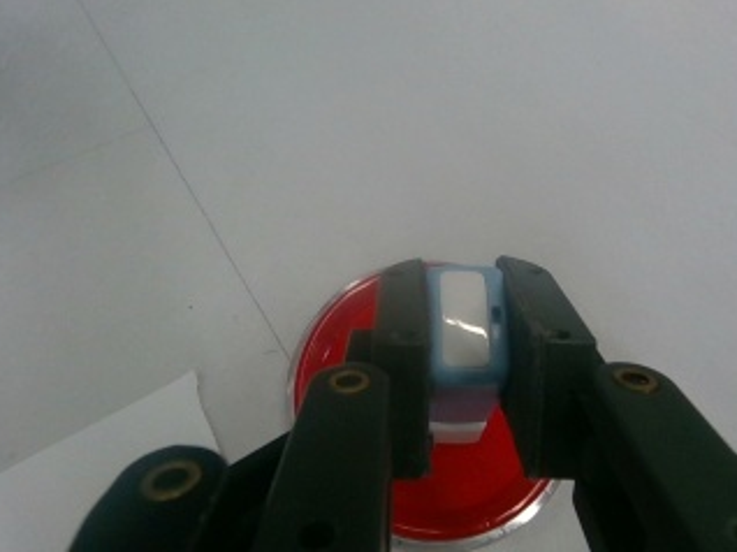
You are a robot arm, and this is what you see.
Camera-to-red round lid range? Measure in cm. ~12.6 centimeters
